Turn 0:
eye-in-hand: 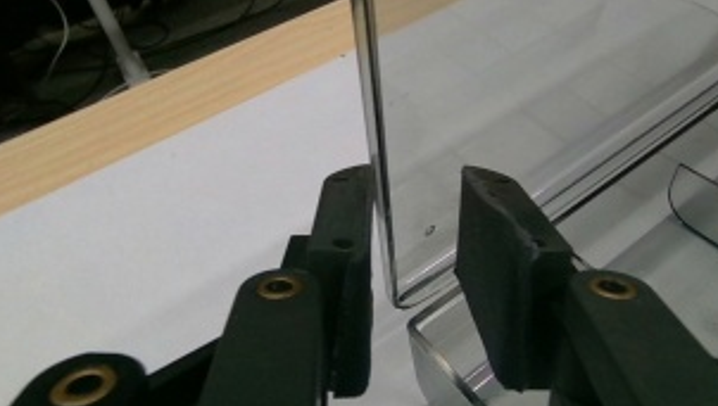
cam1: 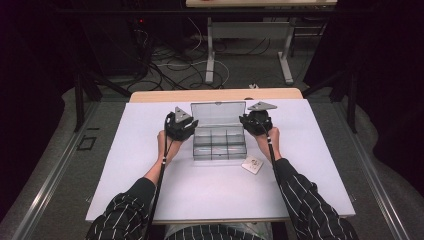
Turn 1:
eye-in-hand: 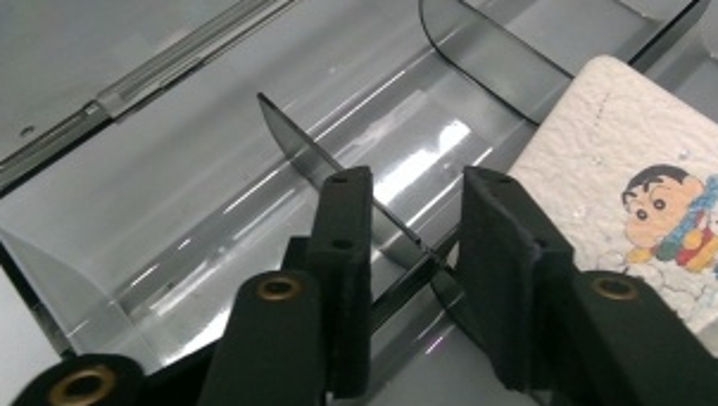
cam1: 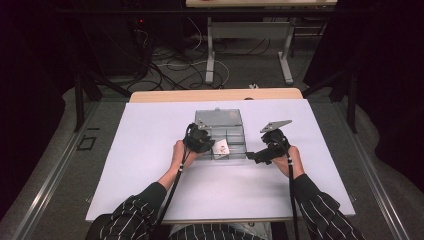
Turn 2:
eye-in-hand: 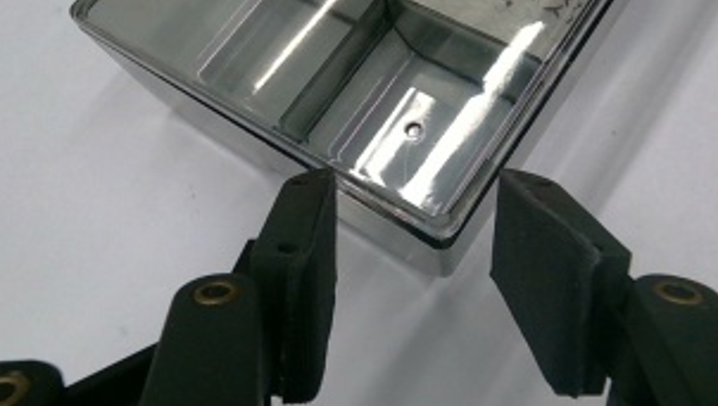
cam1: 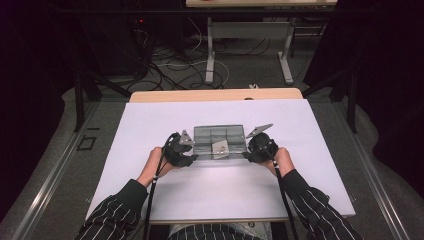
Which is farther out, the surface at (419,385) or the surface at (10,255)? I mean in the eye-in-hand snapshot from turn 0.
The surface at (10,255)
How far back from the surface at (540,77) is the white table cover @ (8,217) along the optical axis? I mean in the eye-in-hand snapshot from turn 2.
~2.7in
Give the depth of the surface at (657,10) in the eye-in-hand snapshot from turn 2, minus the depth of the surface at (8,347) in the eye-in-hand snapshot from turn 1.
1.3in
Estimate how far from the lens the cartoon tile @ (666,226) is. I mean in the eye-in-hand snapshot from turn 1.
~4.0in
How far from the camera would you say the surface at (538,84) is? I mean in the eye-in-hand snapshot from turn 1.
~5.8in
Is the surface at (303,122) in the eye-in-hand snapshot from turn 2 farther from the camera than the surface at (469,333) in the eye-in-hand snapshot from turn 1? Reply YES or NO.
YES
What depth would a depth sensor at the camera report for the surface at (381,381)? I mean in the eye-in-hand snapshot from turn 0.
~6.6in
